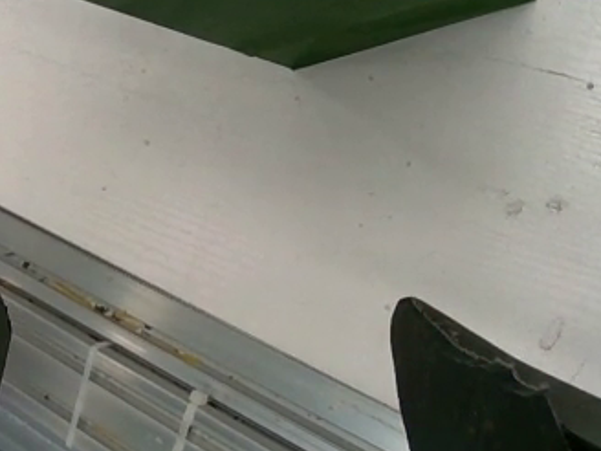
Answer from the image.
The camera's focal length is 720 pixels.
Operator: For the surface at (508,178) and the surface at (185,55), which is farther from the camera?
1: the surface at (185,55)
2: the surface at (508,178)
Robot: 1
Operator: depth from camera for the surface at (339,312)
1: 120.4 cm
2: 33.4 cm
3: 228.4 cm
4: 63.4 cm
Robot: 2
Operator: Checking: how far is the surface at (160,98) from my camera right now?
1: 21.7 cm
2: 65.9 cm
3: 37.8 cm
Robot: 3
